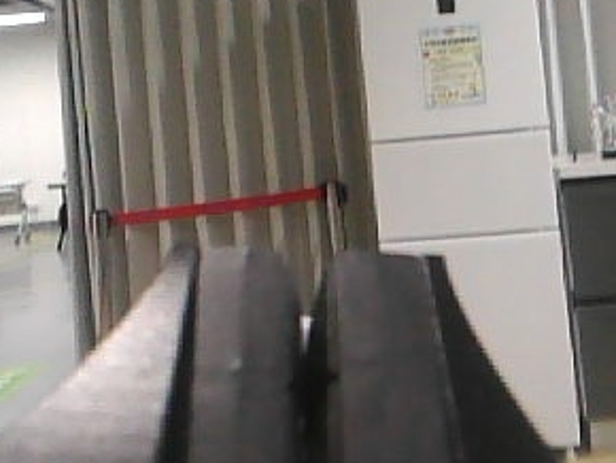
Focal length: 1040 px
Give a pixel on a tall white refrigerator, and its distance along the optical axis in feet. column 457, row 149, 10.5 ft
I want to know how far point column 534, row 111 is from point column 224, row 258. Tell me briefly. Straight line: 10.4 ft.
